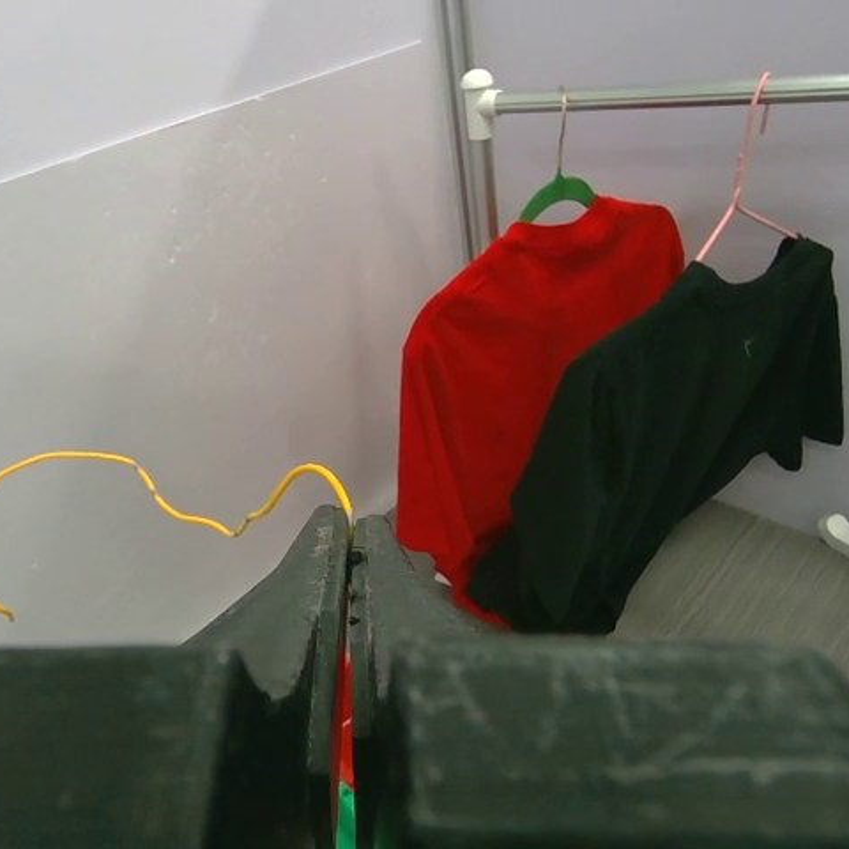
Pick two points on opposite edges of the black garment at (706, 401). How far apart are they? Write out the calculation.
Real size: about 49.7 cm
Edges: (471, 595), (833, 297)
Apparent size = sqrt((833 - 471)^2 + (595 - 297)^2) = 469 px
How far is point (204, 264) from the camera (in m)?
0.811
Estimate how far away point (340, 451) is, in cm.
104.2
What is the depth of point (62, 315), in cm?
72.1
